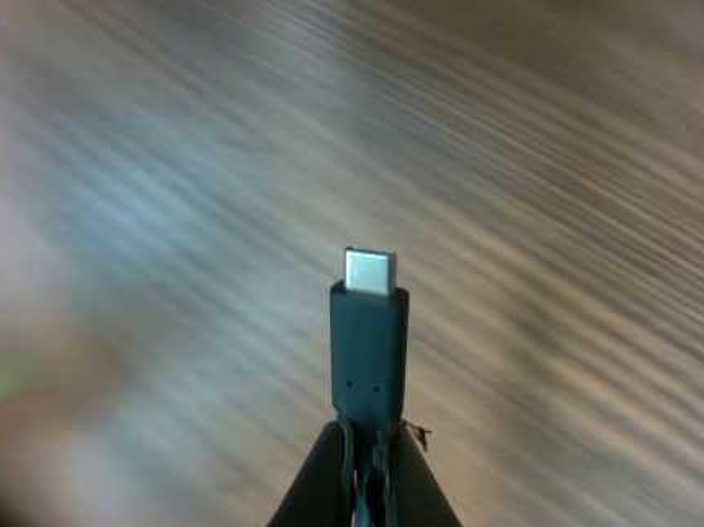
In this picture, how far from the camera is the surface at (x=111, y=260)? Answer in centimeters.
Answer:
roughly 17.6 centimeters
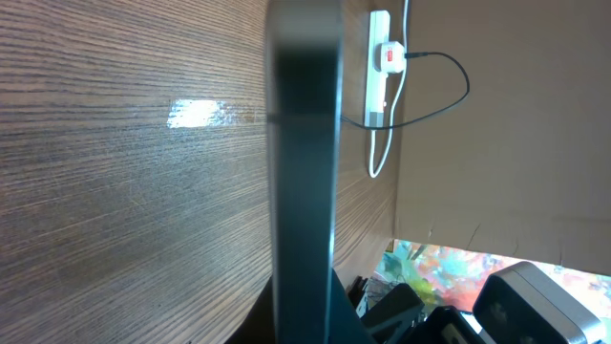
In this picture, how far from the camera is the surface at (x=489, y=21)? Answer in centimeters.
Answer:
roughly 76.2 centimeters
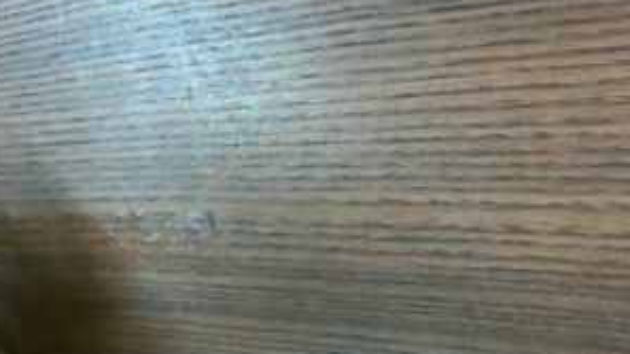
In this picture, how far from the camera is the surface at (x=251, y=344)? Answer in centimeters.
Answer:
roughly 17.1 centimeters
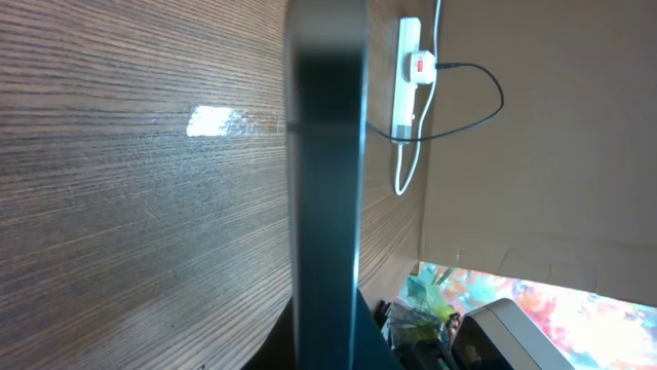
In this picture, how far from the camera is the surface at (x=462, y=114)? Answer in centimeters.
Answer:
roughly 86.9 centimeters
